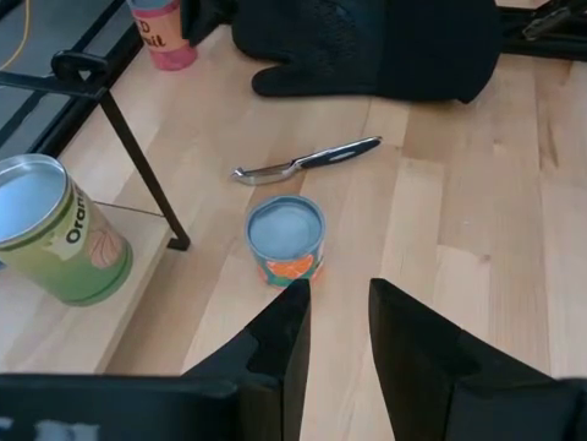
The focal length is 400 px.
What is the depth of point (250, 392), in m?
0.039
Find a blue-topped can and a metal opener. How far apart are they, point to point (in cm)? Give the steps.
Blue-topped can: at (286, 240), depth: about 31.9 cm
Metal opener: at (310, 159), depth: about 41.3 cm
Offset across the image: about 8.3 cm
Depth offset = 41.3 - 31.9 = 9.4 cm
Straight-line distance = sqrt(offset across the image^2 + depth offset^2) = sqrt(8.3^2 + 9.4^2) = 12.5 cm
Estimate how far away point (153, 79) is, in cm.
52.3
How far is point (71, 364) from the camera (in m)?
0.280
